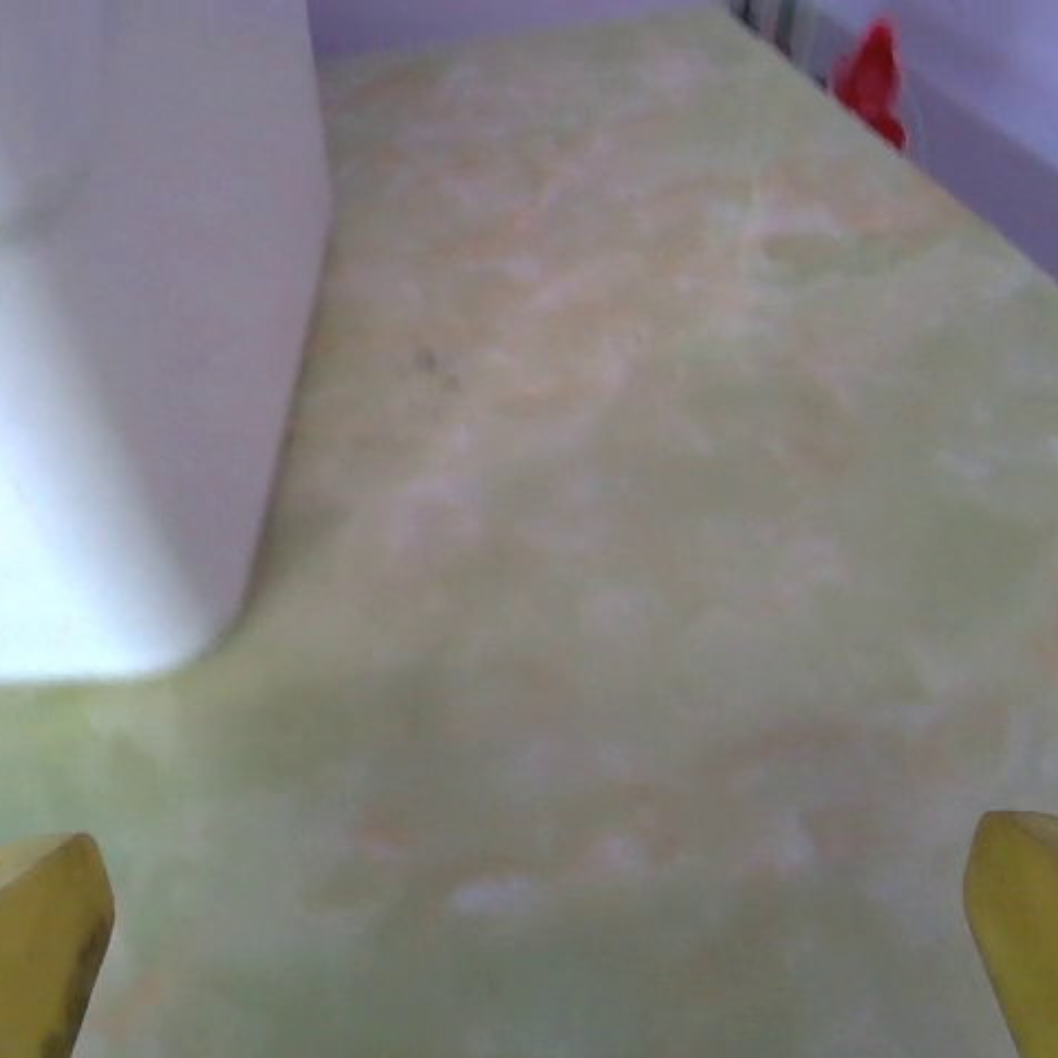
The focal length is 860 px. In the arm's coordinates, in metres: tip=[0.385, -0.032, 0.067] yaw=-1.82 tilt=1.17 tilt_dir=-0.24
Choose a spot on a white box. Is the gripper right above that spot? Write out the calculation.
White box: pixel (29, 331)
Going straight down, the gripper lands at: (546, 1002)
Error right in the image ≈ -0.061 m
Error up in the image ≈ 0.054 m
Image right, in the arm's axes = (cos(yaw), sin(yaw)) = (cos(-1.82), sin(-1.82)) = (-0.247, -0.969)
Image up, in the arm's axes = (-sin(yaw), cos(yaw)) = (0.969, -0.247)
Move = error right × image right + error up × image up = -0.061 × (-0.247, -0.969) + 0.054 × (0.969, -0.247) = (0.067, 0.046) m
Target = tip + move = (0.385, -0.032) + (0.067, 0.046) = (0.452, 0.014) m
Length of the move = √(0.067² + 0.046²) = 0.081 m
Lined up (within 0.02 m)? 0.081 ≥ 0.02, so no
